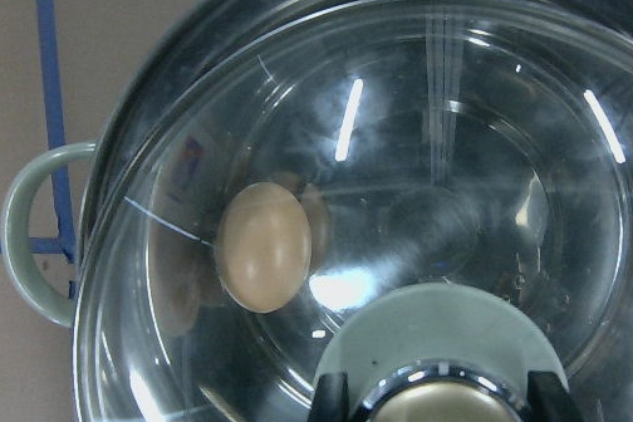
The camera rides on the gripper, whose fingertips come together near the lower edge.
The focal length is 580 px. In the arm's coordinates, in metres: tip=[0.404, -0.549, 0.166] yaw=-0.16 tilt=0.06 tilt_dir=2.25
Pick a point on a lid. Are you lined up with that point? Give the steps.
Lid: pixel (590, 219)
Going straight down, the gripper lands at: (436, 404)
Offset right in the image ≈ 0.076 m
Offset up in the image ≈ 0.036 m
Image right, in the arm's axes = (cos(yaw), sin(yaw)) = (cos(-0.16), sin(-0.16)) = (0.987, -0.159)
Image up, in the arm's axes = (-sin(yaw), cos(yaw)) = (0.159, 0.987)
Move = offset right · image right + offset up · image up = 0.076 · (0.987, -0.159) + 0.036 · (0.159, 0.987) = (0.081, 0.023) m
Target = tip + move = (0.404, -0.549) + (0.081, 0.023) = (0.485, -0.526) m
Length of the move = √(0.081² + 0.023²) = 0.084 m
Lined up (within 0.02 m)? 0.084 ≥ 0.02, so no
